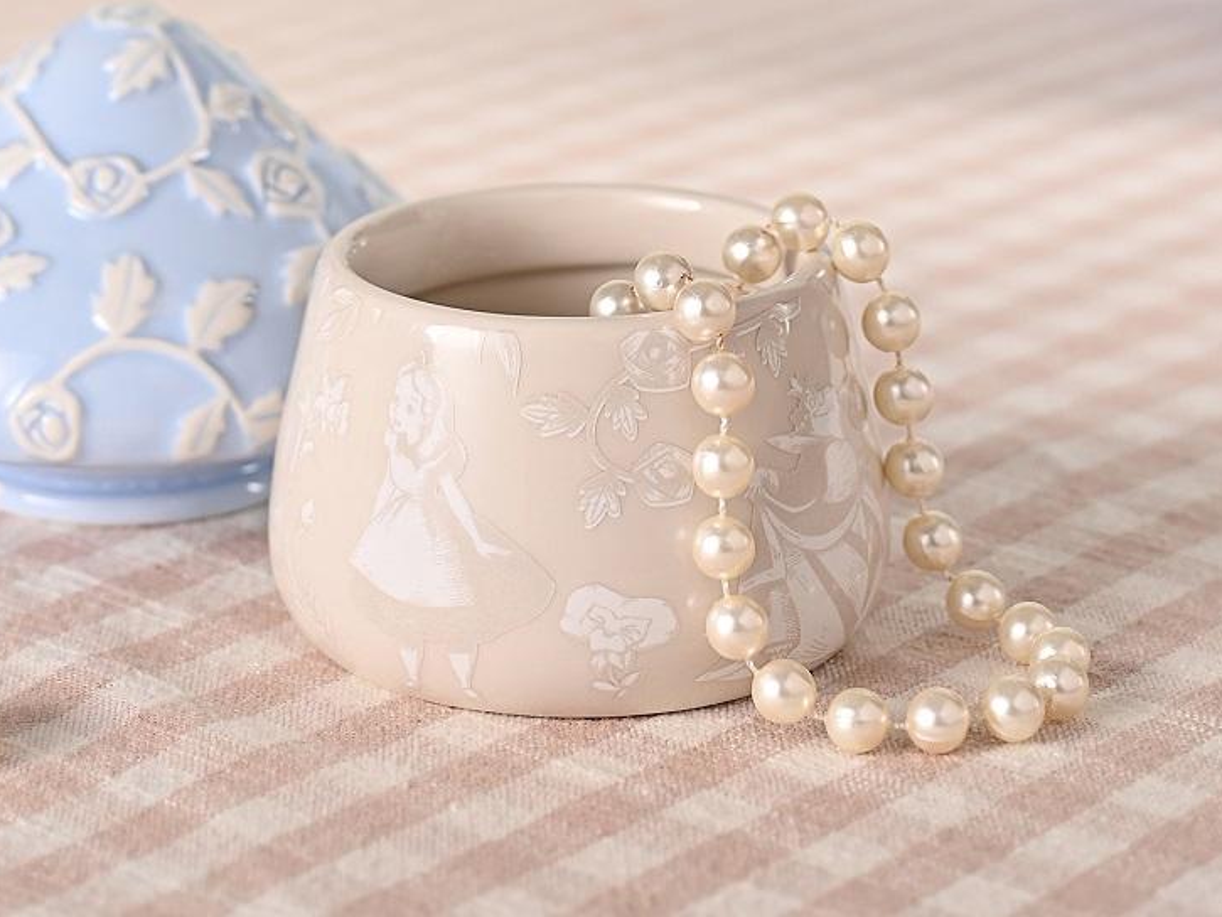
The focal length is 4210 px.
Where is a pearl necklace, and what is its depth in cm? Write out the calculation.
Location: (904, 474)
Opposite edges: (727, 241), (995, 737)
Size in pixels = sqrt((995 - 727)^2 + (737 - 241)^2) = 564 px
Actual size ≈ 7.7 cm
Depth = focal length * actual size / size in pixels = 4210 * 7.7 / 564 = 57.5 cm
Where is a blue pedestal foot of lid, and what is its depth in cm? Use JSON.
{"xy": [113, 493], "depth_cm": 65.0}
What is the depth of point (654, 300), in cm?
57.5
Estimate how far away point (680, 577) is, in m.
0.563
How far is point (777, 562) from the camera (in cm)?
57.1
